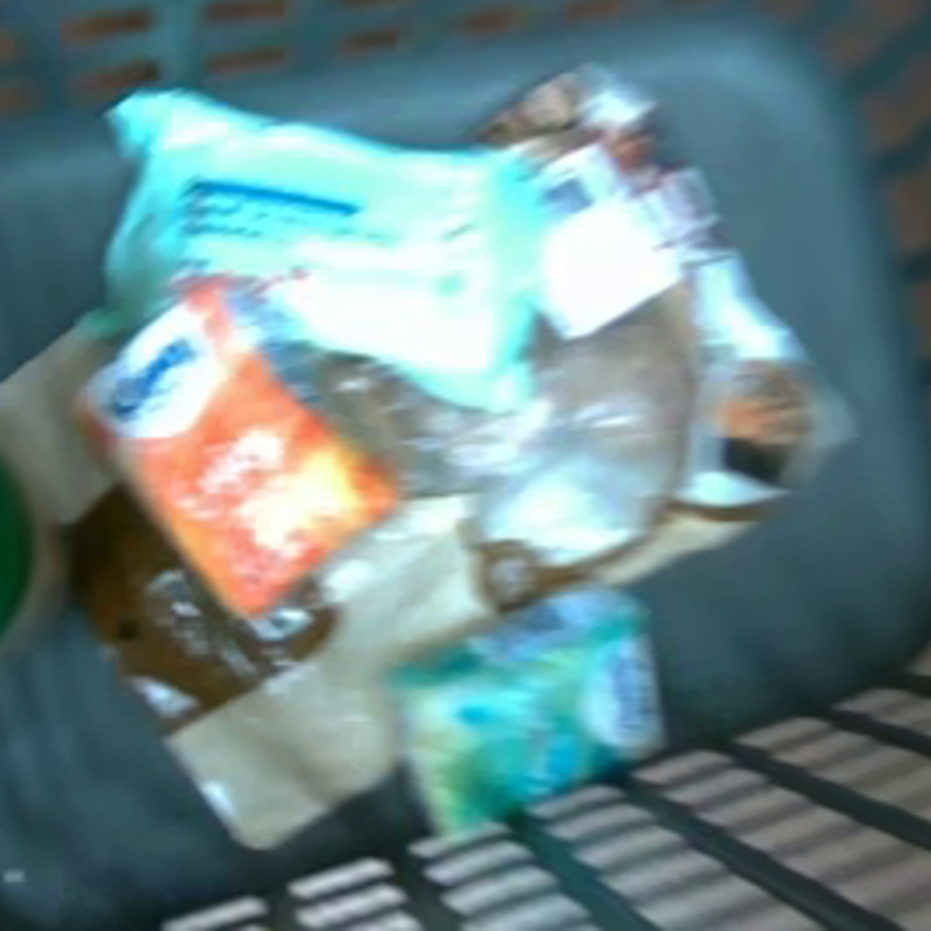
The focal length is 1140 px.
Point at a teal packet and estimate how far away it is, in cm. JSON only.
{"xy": [526, 705], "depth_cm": 32.4}
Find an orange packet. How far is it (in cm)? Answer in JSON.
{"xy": [264, 491], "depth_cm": 28.8}
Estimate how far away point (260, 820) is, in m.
0.34
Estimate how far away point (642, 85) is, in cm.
37.7
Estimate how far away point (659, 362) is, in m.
0.35
